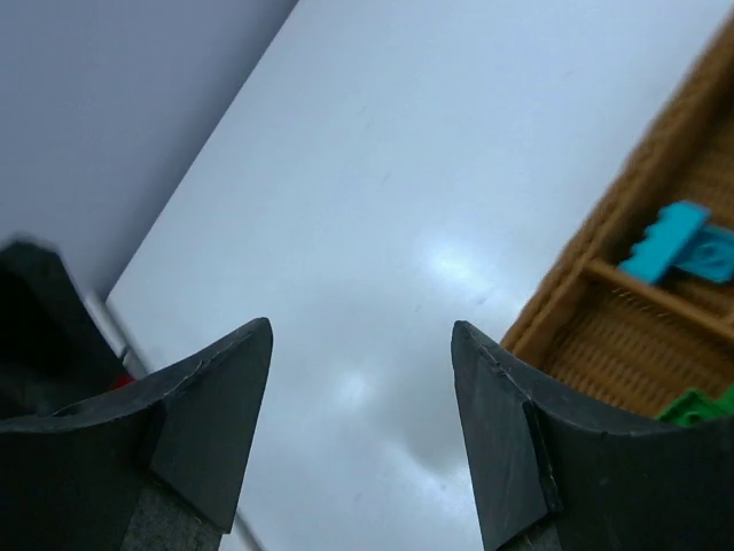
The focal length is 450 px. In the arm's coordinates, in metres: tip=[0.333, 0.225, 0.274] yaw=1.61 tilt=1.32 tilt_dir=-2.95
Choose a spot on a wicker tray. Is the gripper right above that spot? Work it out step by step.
Wicker tray: at (631, 343)
Where the gripper would land: (537, 406)
Error right in the image: about 0.074 m
Error up in the image: about 0.039 m
Image right, in the arm's axes = (cos(yaw), sin(yaw)) = (cos(1.61), sin(1.61)) = (-0.039, 0.999)
Image up, in the arm's axes = (-sin(yaw), cos(yaw)) = (-0.999, -0.039)
Move = error right * image right + error up * image up = 0.074 * (-0.039, 0.999) + 0.039 * (-0.999, -0.039) = (-0.042, 0.072) m
Goal = tip + move = (0.333, 0.225) + (-0.042, 0.072) = (0.291, 0.297) m
Distance to move = sqrt((-0.042)^2 + 0.072^2) = 0.083 m
Lined up (within 0.02 m)? 0.083 >= 0.02, so no
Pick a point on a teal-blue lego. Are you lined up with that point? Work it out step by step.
Teal-blue lego: at (681, 218)
Where the gripper would land: (537, 406)
Error right in the image: about 0.120 m
Error up in the image: about 0.112 m
Image right, in the arm's axes = (cos(yaw), sin(yaw)) = (cos(1.61), sin(1.61)) = (-0.039, 0.999)
Image up, in the arm's axes = (-sin(yaw), cos(yaw)) = (-0.999, -0.039)
Move = error right * image right + error up * image up = 0.120 * (-0.039, 0.999) + 0.112 * (-0.999, -0.039) = (-0.117, 0.116) m
Goal = tip + move = (0.333, 0.225) + (-0.117, 0.116) = (0.216, 0.341) m
Distance to move = sqrt((-0.117)^2 + 0.116^2) = 0.165 m
Lined up (within 0.02 m)? 0.165 >= 0.02, so no
